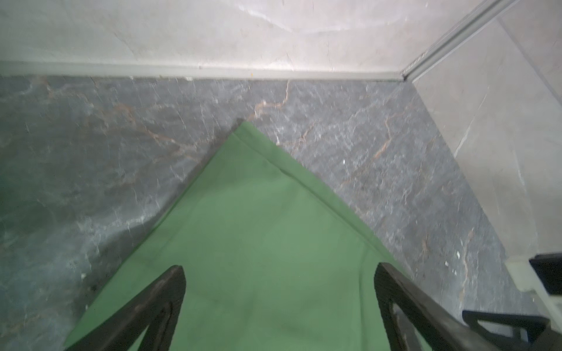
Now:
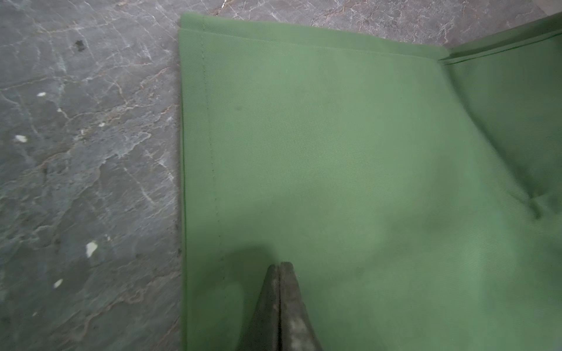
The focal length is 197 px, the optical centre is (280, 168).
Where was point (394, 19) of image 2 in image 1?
[378, 186]
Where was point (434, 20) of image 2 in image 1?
[400, 186]
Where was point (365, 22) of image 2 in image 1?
[362, 188]
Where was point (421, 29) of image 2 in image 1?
[392, 194]
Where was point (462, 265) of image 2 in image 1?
out of view
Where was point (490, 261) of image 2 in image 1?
out of view
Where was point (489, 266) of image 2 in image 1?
out of view
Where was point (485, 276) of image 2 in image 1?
out of view
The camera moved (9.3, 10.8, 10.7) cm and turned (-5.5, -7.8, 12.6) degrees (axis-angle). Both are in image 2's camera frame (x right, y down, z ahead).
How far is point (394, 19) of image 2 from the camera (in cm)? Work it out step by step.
Same point in image 1: (378, 186)
Lens distortion: small, but non-square pixels can throw off triangulation
Depth by eye ≈ 21.5 cm
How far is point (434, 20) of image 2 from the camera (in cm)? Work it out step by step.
Same point in image 1: (400, 186)
Lens distortion: small, but non-square pixels can throw off triangulation
Depth by eye ≈ 23.4 cm
